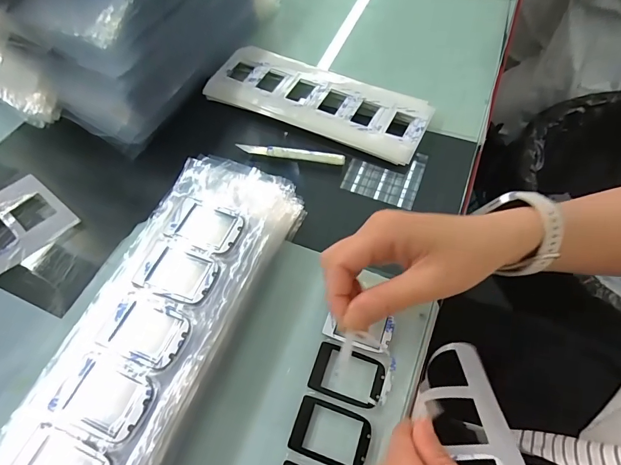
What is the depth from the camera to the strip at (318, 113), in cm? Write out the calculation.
Edges: (220, 66), (422, 136)
Actual span across the view ~ 23.0 cm
Span in the image = sqrt((422 - 220)**2 + (136 - 66)**2) = 214 px
Focal length ~ 390 px
Distance = focal length * actual span / span in the image = 390 * 23.0 / 214 = 41.9 cm
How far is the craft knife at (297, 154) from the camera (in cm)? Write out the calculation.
Edges: (236, 146), (345, 161)
Actual span across the view ~ 11.0 cm
Span in the image = sqrt((345 - 236)**2 + (161 - 146)**2) = 110 px
Distance = focal length * actual span / span in the image = 390 * 11.0 / 110 = 39.0 cm
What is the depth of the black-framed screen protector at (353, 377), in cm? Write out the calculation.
Edges: (314, 363), (383, 387)
Actual span across the view ~ 5.3 cm
Span in the image = sqrt((383 - 314)**2 + (387 - 363)**2) = 73 px
Distance = focal length * actual span / span in the image = 390 * 5.3 / 73 = 28.3 cm
